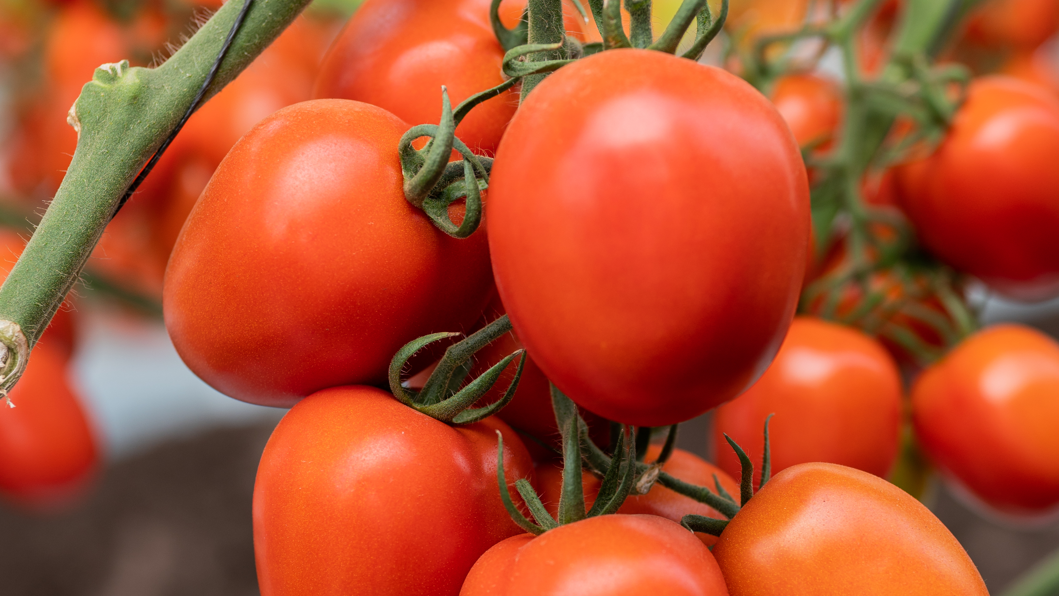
1. Width across the elongated plum tomato located at (649, 234), please.
~54 mm
2. the depth at the elongated plum tomato located at (649, 234)?
~367 mm
